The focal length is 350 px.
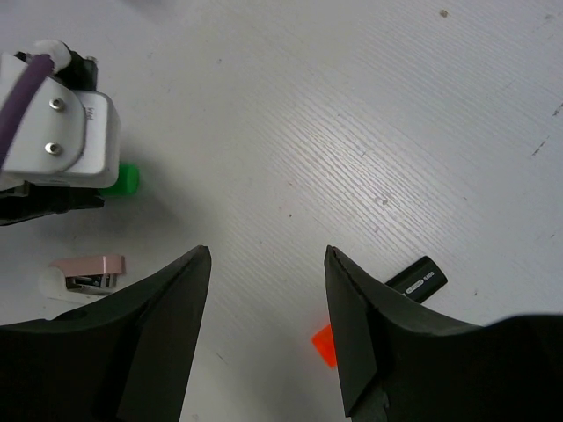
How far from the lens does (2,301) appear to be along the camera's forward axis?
32.1 centimetres

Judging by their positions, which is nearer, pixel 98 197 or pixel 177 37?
pixel 98 197

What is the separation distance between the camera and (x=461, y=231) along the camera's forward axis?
0.824ft

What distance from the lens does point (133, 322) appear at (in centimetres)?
7.4

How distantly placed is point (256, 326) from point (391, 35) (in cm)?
25.8

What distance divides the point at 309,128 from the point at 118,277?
0.21m

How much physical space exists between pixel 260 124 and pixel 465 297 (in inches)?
8.15

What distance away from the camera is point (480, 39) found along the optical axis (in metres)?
0.26

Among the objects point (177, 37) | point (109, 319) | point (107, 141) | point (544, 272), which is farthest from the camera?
point (177, 37)

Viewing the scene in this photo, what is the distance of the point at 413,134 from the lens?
0.27 m

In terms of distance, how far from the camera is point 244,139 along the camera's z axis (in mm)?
291

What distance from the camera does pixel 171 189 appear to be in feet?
0.98

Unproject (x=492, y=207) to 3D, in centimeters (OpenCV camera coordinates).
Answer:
(15.3, -0.7, 24.9)

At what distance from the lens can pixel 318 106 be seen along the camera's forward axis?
11.09 inches

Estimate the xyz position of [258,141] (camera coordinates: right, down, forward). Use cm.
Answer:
(-2.0, -6.2, 28.9)

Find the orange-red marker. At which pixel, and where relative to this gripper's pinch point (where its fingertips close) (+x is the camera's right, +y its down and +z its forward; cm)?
[326,345], offset (3.9, 7.7, 9.8)

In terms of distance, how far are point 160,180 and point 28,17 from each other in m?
0.24

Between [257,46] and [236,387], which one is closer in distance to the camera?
[236,387]
